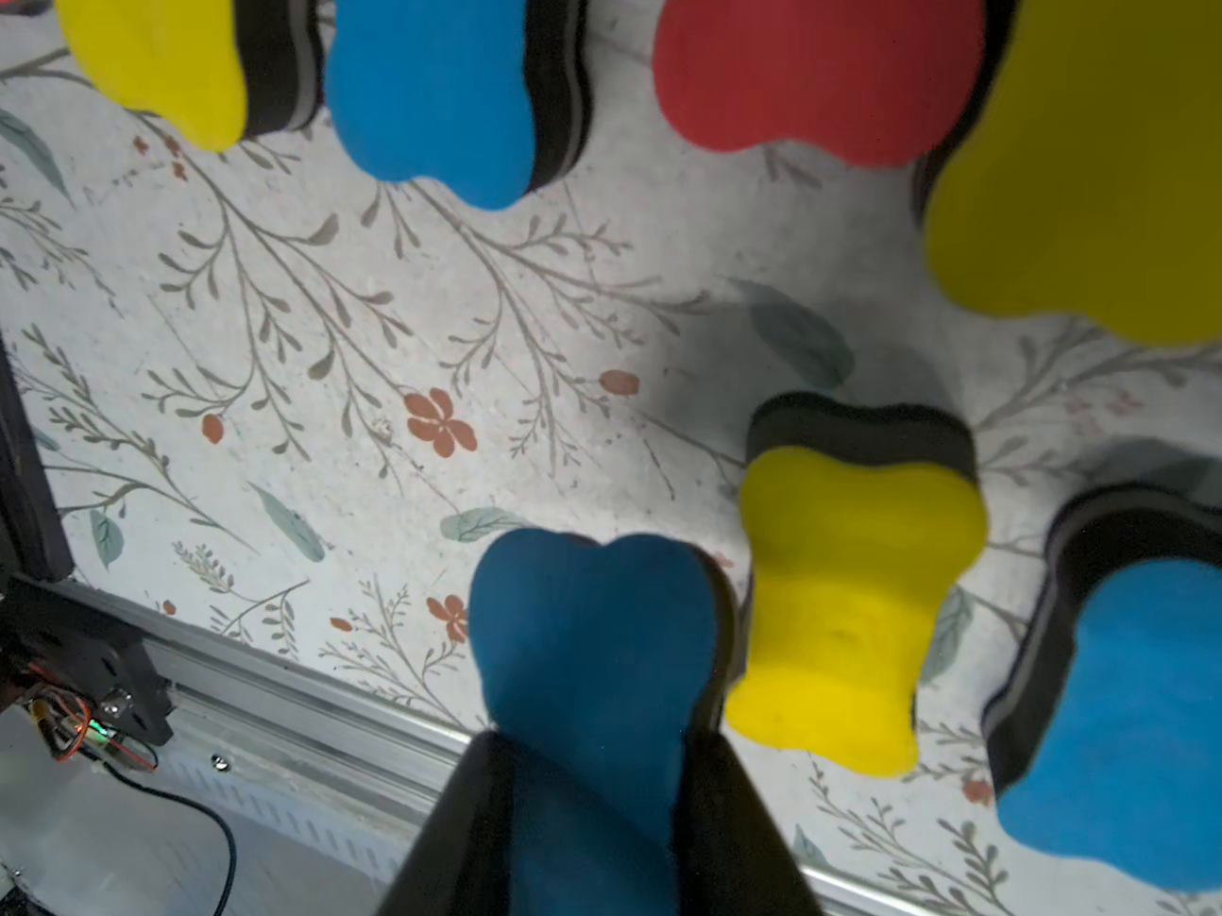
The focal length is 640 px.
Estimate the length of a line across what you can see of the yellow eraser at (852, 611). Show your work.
Actual size ~ 6.9 cm
Opposite edges: (835, 763), (876, 407)
Apparent size = sqrt((876 - 835)**2 + (763 - 407)**2) = 358 px
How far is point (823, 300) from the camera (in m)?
0.11
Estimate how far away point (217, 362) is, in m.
0.17
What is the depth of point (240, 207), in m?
0.14
